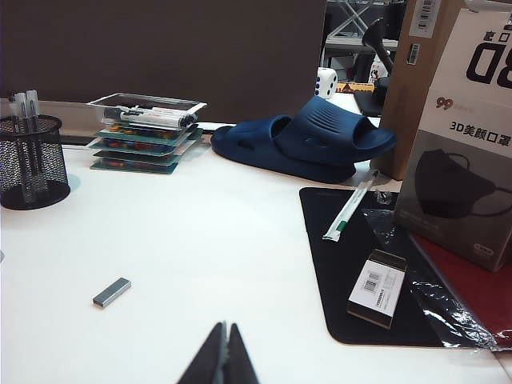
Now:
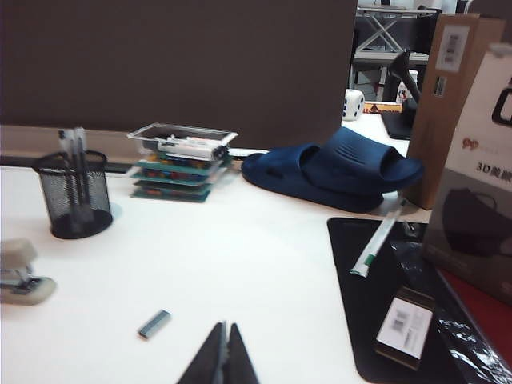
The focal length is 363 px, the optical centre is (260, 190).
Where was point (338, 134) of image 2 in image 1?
[311, 102]
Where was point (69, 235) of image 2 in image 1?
[20, 206]
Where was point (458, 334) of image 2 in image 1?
[431, 294]
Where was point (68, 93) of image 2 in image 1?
[22, 60]
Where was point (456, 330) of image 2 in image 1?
[428, 290]
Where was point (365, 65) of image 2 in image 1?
[338, 50]
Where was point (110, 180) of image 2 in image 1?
[68, 152]
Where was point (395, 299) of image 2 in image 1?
[368, 261]
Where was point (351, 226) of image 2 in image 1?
[324, 195]
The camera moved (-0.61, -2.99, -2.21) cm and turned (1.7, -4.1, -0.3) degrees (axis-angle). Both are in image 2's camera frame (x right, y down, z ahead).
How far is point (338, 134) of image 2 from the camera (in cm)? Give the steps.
Match in image 1: (311, 102)
Lens distortion: small
Without the rotation = (311, 102) rotated by (-1.7, 4.1, 0.3) degrees = (338, 113)
Parallax in y = 113 − 134 = -21 px
Pixels from centre = 113 − 190 = -77 px
Depth = (focal length × move down − pixels from centre × move ahead) ÷ parallax = (363 × (-2.99) − (-77) × (-2.21)) ÷ (-21) = (-1085.37 − 170.17) ÷ (-21) = -1255.54 ÷ (-21) = 59.8 cm
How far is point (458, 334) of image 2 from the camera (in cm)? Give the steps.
Match in image 1: (431, 294)
Lens distortion: small
Without the rotation = (431, 294) rotated by (-1.7, 4.1, 0.3) degrees = (465, 311)
Parallax in y = 311 − 334 = -23 px
Pixels from centre = 311 − 190 = 121 px
Depth = (focal length × move down − pixels from centre × move ahead) ÷ parallax = (363 × (-2.99) − 121 × (-2.21)) ÷ (-23) = (-1085.37 − (-267.41)) ÷ (-23) = -817.96 ÷ (-23) = 35.6 cm
